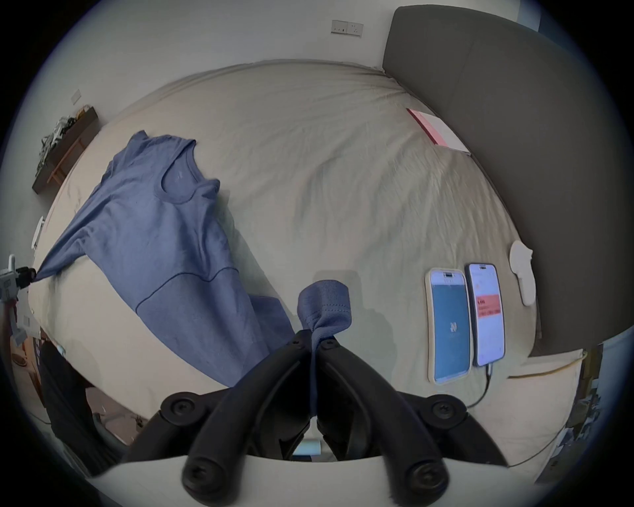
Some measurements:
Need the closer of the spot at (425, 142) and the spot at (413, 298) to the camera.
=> The spot at (413, 298)
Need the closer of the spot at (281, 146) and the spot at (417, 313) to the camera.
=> The spot at (417, 313)
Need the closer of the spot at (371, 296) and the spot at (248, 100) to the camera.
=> The spot at (371, 296)
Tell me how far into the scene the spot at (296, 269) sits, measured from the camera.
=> ~22.8 cm
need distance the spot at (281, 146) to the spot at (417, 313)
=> ~36.3 cm
